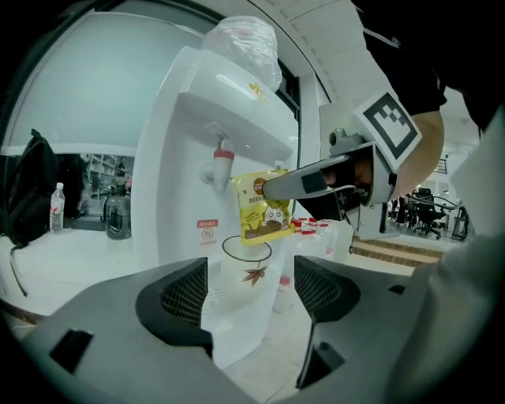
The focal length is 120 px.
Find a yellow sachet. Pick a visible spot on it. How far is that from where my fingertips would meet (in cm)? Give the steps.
Where the fingertips would meet: at (261, 255), depth ~ 11.0 cm
Yellow sachet: at (263, 203), depth ~ 17.5 cm
Ahead = object depth - fingertip depth = 17.5 - 11.0 = 6.5 cm
Right of the fingertips ~ 0.8 cm
Down from the fingertips ~ -4.9 cm
Distance = sqrt(ahead**2 + right**2 + down**2) = sqrt(6.5**2 + 0.8**2 + (-4.9)**2) = 8.2 cm
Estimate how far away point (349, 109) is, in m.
0.967
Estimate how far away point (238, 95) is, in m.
0.159
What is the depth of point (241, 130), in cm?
18.8
